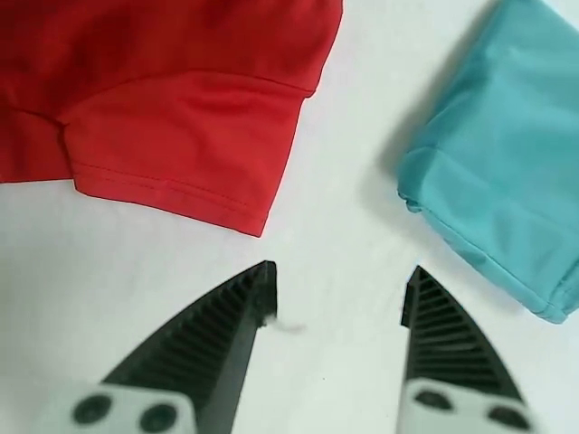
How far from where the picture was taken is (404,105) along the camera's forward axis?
0.24 meters

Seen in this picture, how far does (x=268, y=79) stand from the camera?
0.22 m

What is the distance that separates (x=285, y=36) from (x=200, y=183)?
92 millimetres

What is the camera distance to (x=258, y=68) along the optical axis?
0.724 feet

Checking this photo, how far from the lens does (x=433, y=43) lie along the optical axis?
23.5 centimetres

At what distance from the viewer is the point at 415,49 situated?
0.23 meters

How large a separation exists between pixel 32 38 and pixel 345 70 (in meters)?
0.16

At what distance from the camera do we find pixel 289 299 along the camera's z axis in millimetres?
256

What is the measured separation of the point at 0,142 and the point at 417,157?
0.725ft

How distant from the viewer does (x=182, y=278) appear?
24.6 cm

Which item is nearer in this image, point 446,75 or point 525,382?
point 446,75

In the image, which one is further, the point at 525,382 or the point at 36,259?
the point at 525,382

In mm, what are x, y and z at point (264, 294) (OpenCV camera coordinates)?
(-10, 23, 124)

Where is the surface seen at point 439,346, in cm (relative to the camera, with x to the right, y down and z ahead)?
(3.2, 3.0, 9.4)

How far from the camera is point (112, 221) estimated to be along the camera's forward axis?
0.24 m

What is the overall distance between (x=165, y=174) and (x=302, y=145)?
0.261 feet

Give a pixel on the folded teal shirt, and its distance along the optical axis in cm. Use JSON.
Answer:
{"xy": [507, 163], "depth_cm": 22.8}
